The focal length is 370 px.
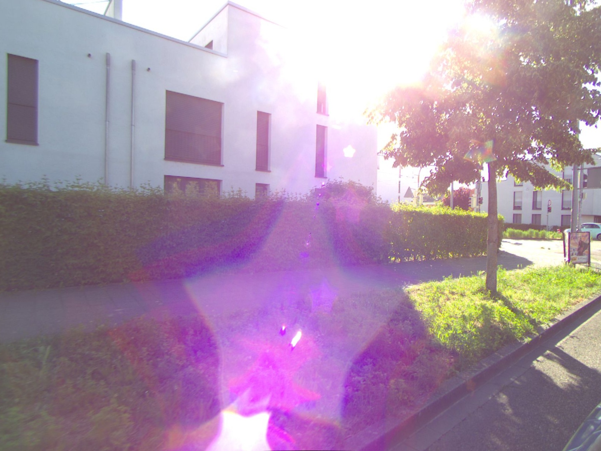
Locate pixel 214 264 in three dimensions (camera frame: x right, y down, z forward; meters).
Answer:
(-1.72, 0.76, 7.59)

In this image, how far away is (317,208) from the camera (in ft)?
29.6

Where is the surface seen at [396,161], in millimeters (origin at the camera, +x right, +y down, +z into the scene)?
(2154, -1384, 8262)

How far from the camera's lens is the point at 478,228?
1331cm

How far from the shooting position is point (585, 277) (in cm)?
816

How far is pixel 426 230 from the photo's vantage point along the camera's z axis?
37.6 feet

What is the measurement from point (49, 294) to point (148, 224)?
6.06 ft

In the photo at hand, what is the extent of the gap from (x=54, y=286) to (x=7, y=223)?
119 cm

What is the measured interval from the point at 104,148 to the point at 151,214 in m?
6.45

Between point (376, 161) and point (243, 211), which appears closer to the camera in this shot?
point (243, 211)

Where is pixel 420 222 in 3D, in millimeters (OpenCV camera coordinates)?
(3660, -89, 11253)

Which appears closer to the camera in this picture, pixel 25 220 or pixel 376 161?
pixel 25 220

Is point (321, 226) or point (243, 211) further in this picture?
point (321, 226)

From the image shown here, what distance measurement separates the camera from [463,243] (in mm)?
12503

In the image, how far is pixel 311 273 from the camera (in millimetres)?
8291

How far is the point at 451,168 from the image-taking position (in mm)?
7423

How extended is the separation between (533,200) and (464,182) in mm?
46142

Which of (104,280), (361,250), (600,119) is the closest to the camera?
(600,119)

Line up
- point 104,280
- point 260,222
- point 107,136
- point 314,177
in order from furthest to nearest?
point 314,177
point 107,136
point 260,222
point 104,280

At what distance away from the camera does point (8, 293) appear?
562cm

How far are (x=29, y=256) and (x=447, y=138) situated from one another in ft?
22.5

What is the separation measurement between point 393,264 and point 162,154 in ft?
28.0

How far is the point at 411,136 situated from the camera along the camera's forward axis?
238 inches
